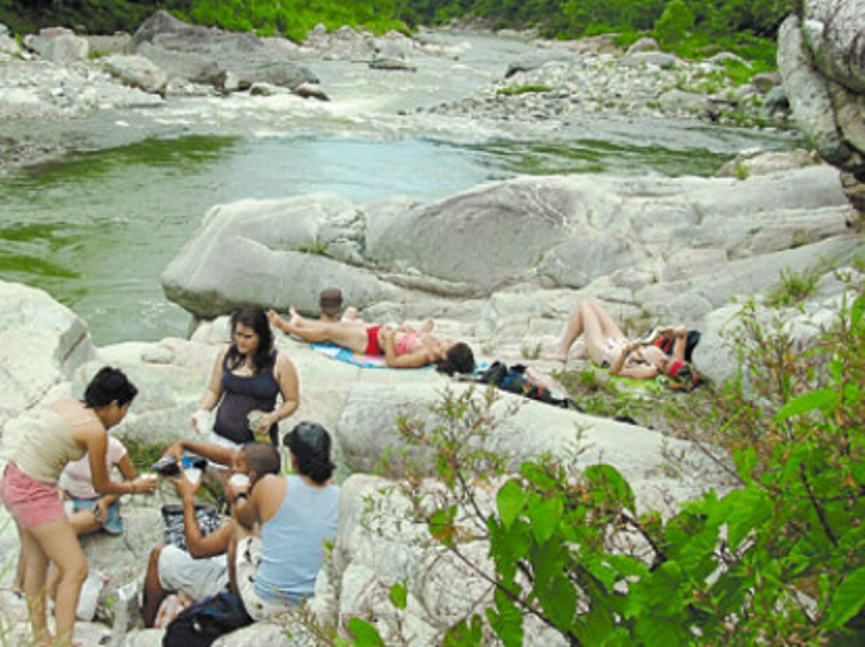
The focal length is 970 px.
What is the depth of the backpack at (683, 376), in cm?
708.0
